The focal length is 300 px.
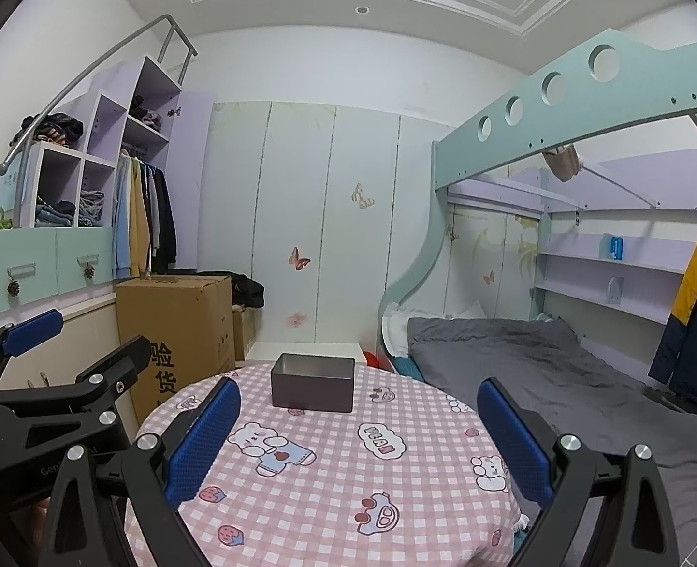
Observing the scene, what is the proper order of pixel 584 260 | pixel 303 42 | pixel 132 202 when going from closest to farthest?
1. pixel 132 202
2. pixel 584 260
3. pixel 303 42

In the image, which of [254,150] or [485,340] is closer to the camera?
[485,340]

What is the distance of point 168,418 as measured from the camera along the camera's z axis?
15.13 inches

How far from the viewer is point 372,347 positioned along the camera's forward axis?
1.80 meters

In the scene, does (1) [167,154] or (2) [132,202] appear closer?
(2) [132,202]

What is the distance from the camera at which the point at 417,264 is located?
5.681ft

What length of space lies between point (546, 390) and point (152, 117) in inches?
89.00

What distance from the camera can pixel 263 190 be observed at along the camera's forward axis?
1.61 metres

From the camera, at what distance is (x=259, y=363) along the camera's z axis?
1420mm

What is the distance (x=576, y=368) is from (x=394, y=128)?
5.382ft

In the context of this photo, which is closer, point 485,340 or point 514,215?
point 485,340

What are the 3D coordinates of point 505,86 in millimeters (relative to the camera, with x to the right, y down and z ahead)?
(1180, -1524, 1682)

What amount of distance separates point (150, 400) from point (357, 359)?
103.2 centimetres

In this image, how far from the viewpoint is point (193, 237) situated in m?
1.53

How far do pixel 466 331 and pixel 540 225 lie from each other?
105.5 centimetres

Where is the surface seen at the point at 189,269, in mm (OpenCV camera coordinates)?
(-914, -86, 1545)

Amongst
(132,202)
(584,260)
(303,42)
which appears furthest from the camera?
(303,42)

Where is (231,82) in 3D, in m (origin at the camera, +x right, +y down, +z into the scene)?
(-0.756, -1.286, 1.492)

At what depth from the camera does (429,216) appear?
1.72 meters

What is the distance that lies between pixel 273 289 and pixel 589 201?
200.4 centimetres

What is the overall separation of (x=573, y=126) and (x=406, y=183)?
1.17 m

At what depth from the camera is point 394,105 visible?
163.1cm

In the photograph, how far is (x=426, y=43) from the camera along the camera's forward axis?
5.186ft
